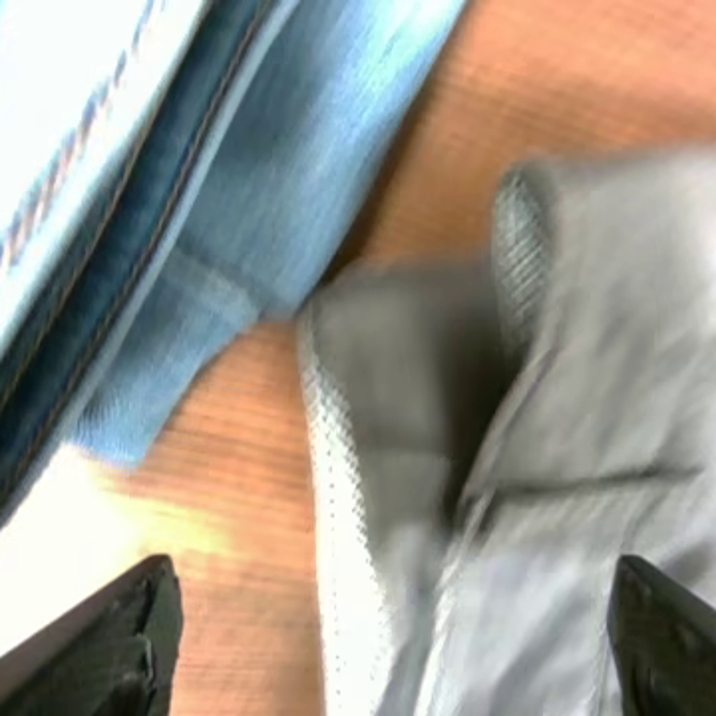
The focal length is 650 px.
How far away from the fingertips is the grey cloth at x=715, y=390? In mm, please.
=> 93 millimeters
